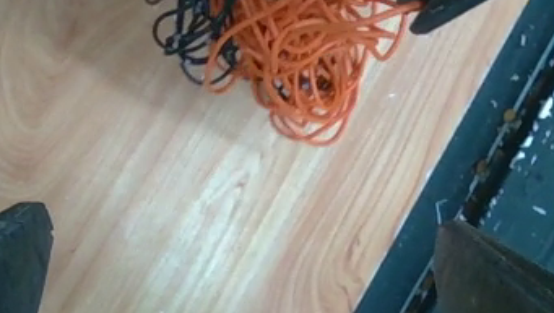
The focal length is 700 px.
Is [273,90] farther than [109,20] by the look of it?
No

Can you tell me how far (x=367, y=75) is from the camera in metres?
0.308

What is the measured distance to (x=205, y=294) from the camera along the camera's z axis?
0.301 m

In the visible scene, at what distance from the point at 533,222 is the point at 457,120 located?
0.237 ft

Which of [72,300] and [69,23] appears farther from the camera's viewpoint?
[72,300]

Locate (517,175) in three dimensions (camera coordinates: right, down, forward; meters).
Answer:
(0.117, 0.009, 0.349)

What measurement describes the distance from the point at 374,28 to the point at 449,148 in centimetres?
12.2

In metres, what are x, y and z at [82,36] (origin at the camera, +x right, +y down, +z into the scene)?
(-0.074, -0.046, 0.262)

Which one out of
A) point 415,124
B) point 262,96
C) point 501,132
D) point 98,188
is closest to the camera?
point 262,96

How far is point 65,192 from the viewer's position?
271 mm

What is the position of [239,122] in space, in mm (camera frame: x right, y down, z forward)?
(-16, -14, 291)

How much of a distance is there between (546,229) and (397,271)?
83mm

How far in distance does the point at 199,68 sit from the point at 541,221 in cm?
19.4

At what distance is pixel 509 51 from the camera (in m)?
0.337

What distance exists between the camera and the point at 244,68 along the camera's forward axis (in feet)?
0.788

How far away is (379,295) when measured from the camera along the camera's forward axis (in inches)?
13.32

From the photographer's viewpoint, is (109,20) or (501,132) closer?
(109,20)

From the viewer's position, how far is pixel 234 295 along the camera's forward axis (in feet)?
1.004

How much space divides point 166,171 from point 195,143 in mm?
16

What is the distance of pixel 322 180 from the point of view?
0.311m

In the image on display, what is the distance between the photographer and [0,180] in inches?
10.31

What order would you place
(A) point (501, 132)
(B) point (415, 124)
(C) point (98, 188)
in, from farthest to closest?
(A) point (501, 132) → (B) point (415, 124) → (C) point (98, 188)

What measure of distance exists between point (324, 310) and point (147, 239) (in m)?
0.091
